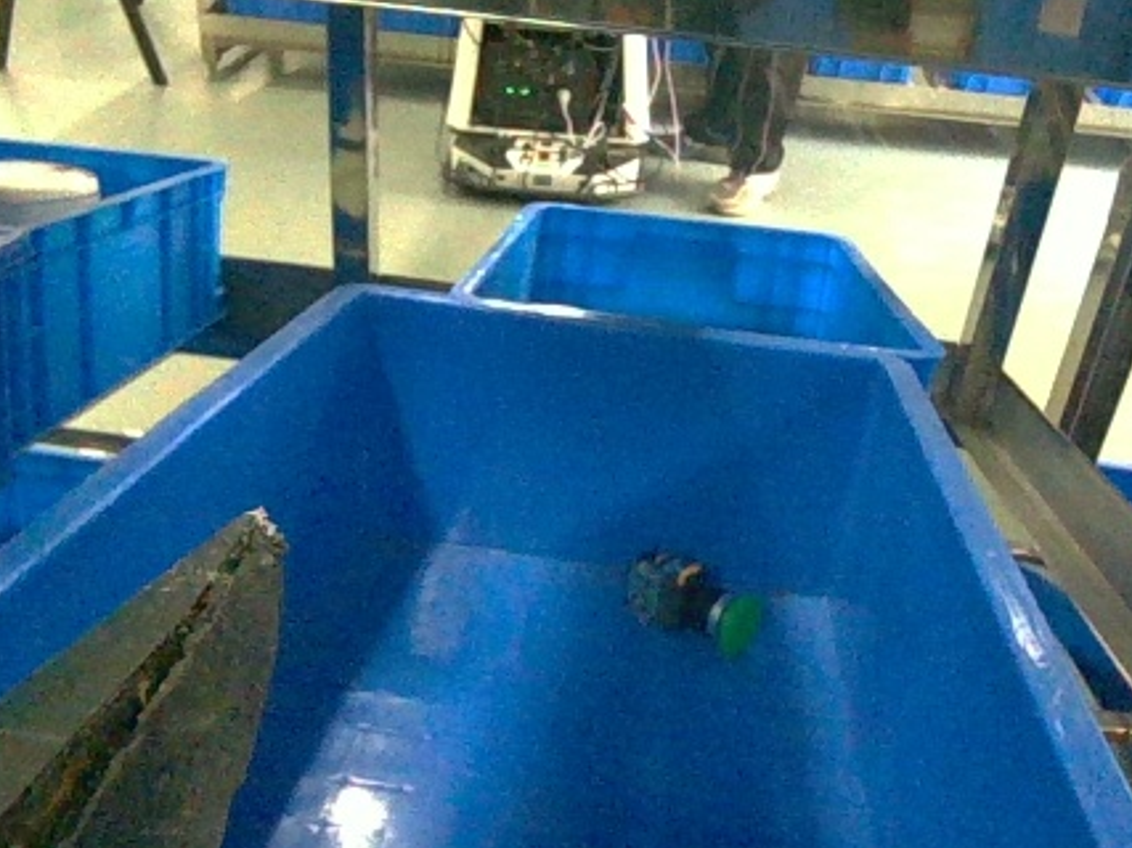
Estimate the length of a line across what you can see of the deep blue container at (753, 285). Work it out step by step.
True span ~ 35.0 cm
Edges: (498, 238), (913, 315)
Span in pixels = sqrt((913 - 498)**2 + (315 - 238)**2) = 422 px
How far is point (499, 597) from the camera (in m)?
0.65
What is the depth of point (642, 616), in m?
0.64
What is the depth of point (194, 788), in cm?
8.3
